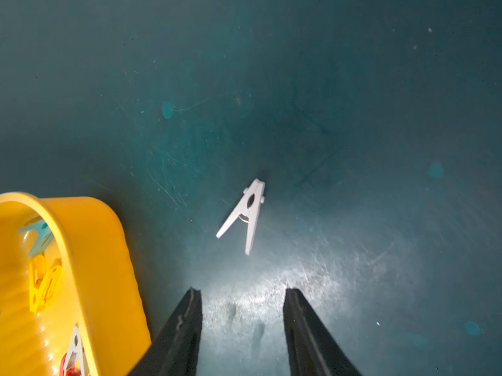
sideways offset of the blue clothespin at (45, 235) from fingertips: left: 20.7 cm
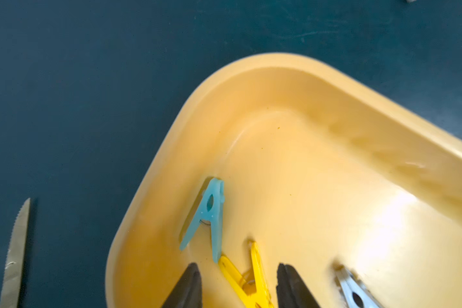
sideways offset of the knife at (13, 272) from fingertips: left: 21.3 cm
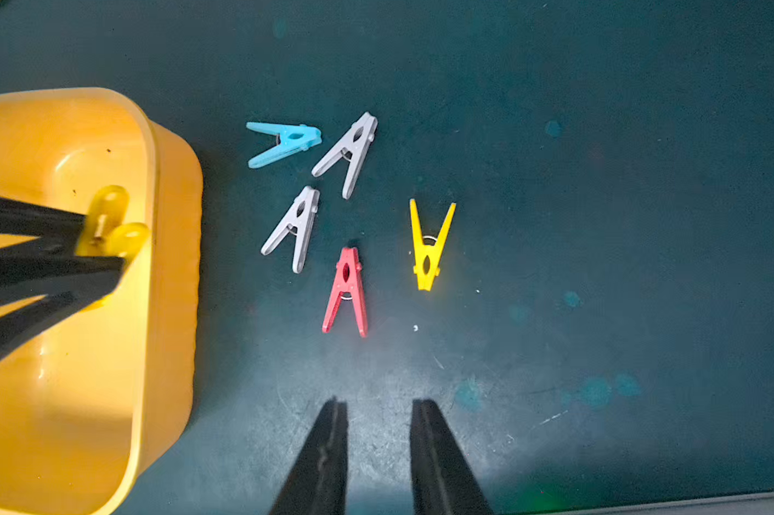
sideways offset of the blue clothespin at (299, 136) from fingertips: left: 5.3 cm
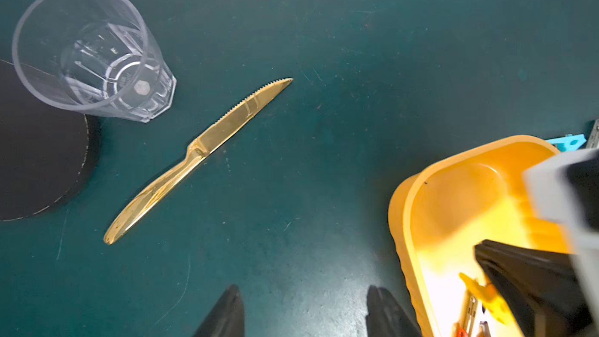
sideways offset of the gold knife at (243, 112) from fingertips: left: 6.7 cm
